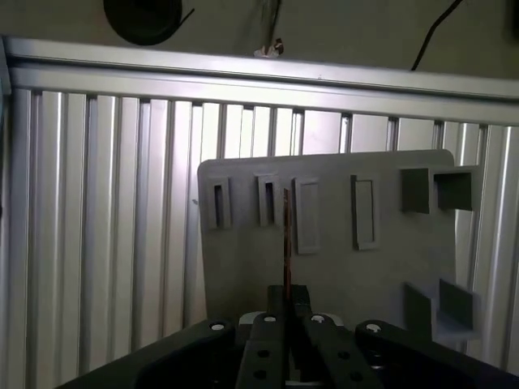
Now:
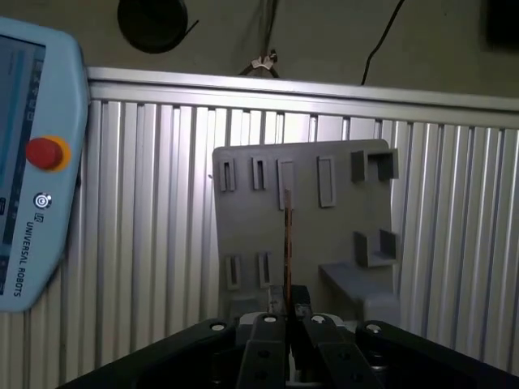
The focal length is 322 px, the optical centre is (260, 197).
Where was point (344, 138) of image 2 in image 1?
[389, 148]
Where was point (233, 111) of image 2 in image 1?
[230, 107]
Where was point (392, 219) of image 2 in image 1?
[456, 263]
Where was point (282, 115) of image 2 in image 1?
[301, 113]
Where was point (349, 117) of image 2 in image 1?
[396, 118]
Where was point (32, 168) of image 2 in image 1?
out of view
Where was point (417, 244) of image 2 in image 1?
[490, 298]
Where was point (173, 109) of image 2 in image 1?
[141, 103]
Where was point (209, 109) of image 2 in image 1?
[194, 103]
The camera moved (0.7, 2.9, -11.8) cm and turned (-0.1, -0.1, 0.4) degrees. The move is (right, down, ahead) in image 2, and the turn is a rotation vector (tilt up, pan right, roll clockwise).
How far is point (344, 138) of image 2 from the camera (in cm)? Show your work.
In image 1: (389, 148)
Lens distortion: small
With the camera's turn undone = (389, 148) rotated by (0.1, 0.1, -0.4) degrees = (389, 146)
Shift in x = 389 - 344 = 45 px
Pixels from centre = 389 - 260 = 129 px
Depth = (focal length * move right - pixels from centre * move ahead) / shift = (322 * 0.7 - 129 * (-11.8)) / 45 = (225.4 - (-1522.2)) / 45 = 1747.6 / 45 = 38.8 cm
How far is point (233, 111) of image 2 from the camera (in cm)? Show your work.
In image 1: (230, 107)
Lens distortion: small
With the camera's turn undone = (230, 107) rotated by (0.1, 0.1, -0.4) degrees = (230, 107)
Shift in y = 107 - 111 = -4 px, too small to triangulate
Estimated depth ~ 36.7 cm
